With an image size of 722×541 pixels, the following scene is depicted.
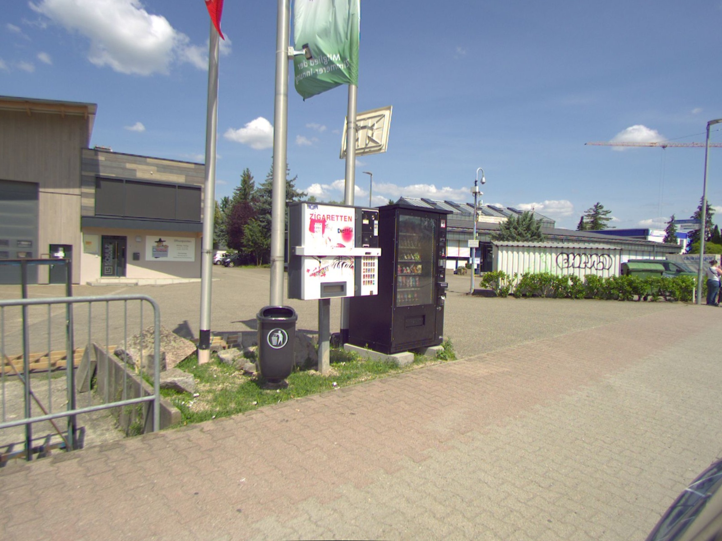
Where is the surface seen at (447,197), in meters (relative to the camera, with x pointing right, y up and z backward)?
(8.88, 7.22, -46.57)

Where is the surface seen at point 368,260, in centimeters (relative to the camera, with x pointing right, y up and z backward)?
(9, 12, -542)

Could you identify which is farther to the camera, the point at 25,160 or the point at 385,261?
the point at 25,160

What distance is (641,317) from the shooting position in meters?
11.2

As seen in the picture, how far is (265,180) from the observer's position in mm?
50473

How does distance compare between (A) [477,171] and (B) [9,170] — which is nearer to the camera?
(A) [477,171]

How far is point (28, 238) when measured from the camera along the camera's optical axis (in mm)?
24042

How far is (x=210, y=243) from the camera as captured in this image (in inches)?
244

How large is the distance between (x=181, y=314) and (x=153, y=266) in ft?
58.8

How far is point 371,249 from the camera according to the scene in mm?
5423

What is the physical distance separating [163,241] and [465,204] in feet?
99.2

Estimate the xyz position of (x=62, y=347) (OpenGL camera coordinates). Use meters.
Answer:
(-5.57, -1.38, -8.09)

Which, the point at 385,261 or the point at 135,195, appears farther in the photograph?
the point at 135,195

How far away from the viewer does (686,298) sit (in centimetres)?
1718

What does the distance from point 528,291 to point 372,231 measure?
14299 millimetres

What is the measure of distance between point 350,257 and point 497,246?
1523 centimetres

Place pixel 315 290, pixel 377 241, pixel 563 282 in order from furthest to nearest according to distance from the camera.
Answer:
pixel 563 282 > pixel 377 241 > pixel 315 290

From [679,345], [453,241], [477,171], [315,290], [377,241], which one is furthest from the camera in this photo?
[453,241]

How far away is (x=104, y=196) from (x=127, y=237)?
2629 mm

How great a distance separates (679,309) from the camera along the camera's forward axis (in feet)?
44.2

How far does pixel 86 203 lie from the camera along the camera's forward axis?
25.2 meters

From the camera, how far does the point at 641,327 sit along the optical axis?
9.52m

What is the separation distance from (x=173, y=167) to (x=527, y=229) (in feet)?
76.4
